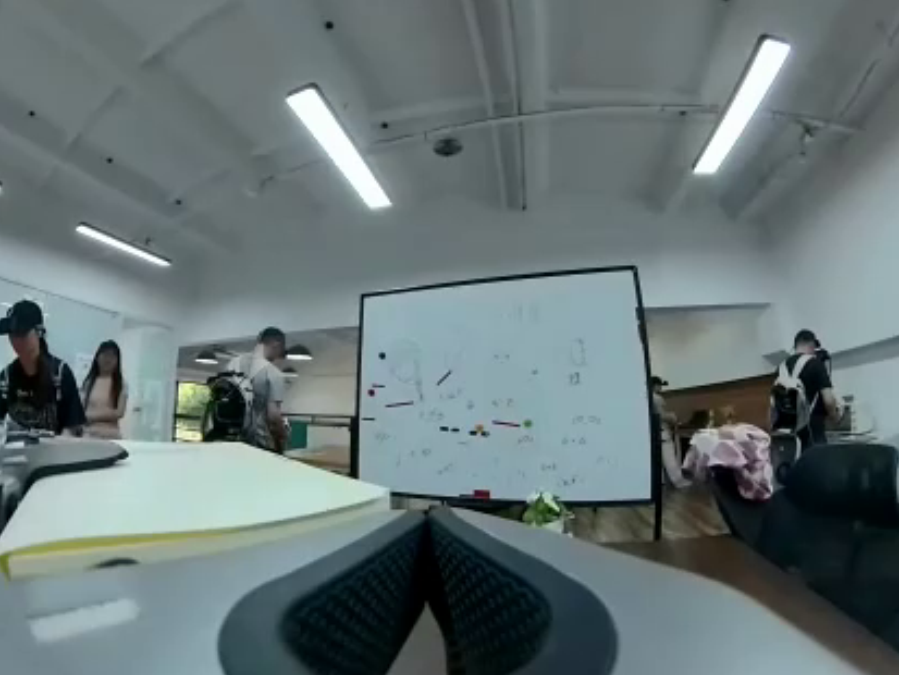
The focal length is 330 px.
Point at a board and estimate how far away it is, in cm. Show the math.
Pixel: (497, 388)
Endpoints: (357, 396), (648, 384)
Size in pixels = sqrt((648 - 357)^2 + (396 - 384)^2) = 291 px
Actual size ≈ 120.8 cm
Distance = focal length * actual size / size in pixels = 330 * 120.8 / 291 = 137.0 cm
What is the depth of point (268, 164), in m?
3.244
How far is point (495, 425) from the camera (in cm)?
125.6
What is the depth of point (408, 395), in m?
1.394
